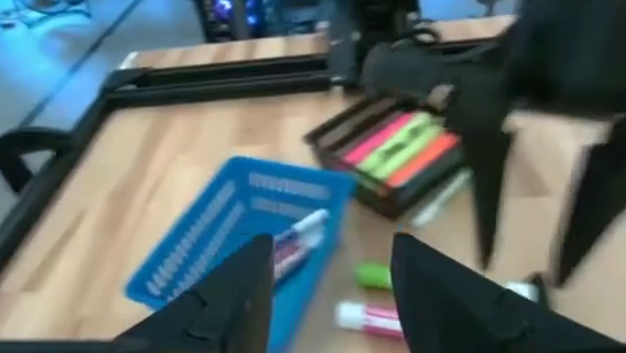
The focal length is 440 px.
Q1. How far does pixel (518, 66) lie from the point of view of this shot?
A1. Pixel (518, 66) appears at a camera distance of 18.2 cm.

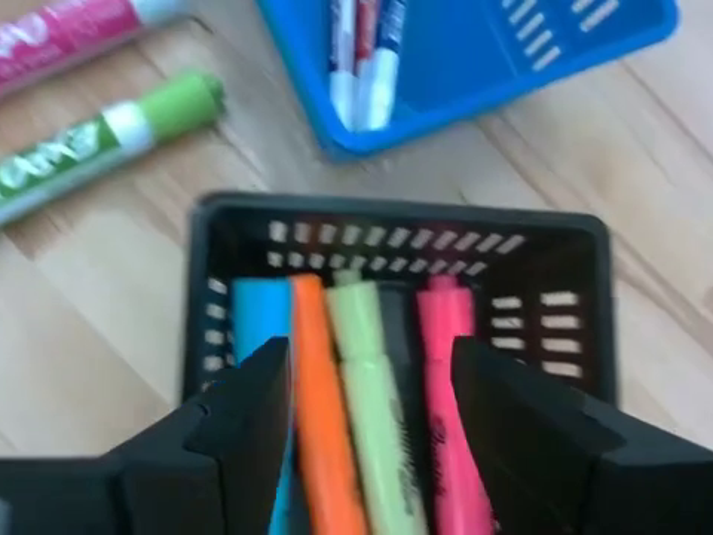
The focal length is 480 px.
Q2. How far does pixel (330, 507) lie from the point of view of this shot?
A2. Pixel (330, 507) appears at a camera distance of 15.0 cm.

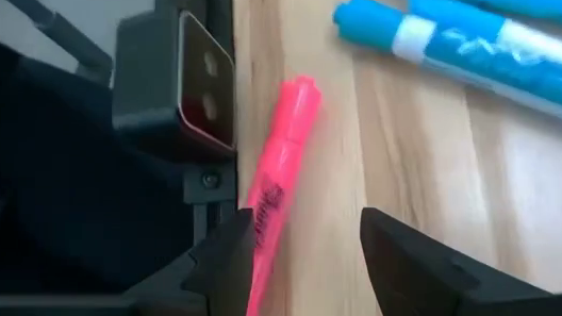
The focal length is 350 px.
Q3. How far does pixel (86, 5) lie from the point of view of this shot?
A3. Pixel (86, 5) appears at a camera distance of 97.6 cm.

